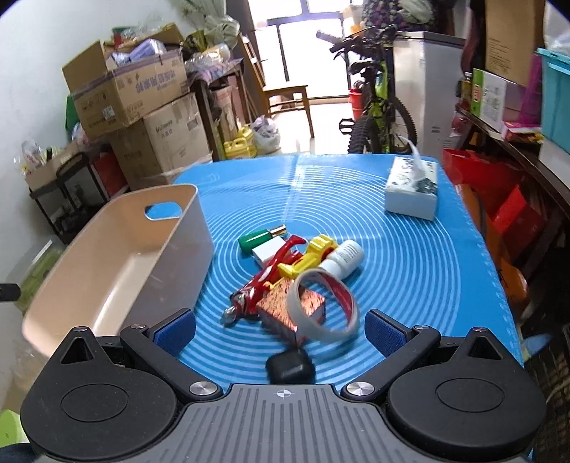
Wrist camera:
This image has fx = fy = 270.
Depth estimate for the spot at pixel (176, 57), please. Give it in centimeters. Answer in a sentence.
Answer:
The camera sees the spot at pixel (176, 57) at a depth of 86.6 centimeters.
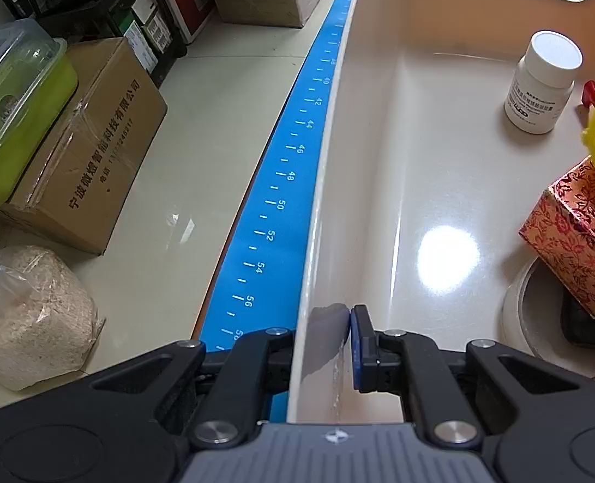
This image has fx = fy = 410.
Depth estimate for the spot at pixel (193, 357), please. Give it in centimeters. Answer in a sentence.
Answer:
The camera sees the spot at pixel (193, 357) at a depth of 8.9 centimeters.
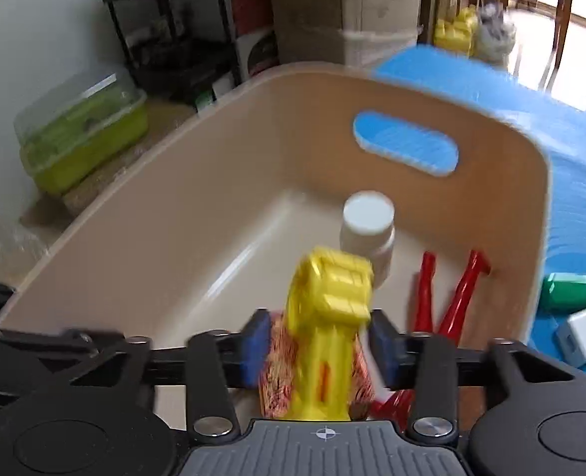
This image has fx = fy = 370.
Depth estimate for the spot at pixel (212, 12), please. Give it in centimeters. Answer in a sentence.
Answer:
The camera sees the spot at pixel (212, 12) at a depth of 84.9 centimeters.
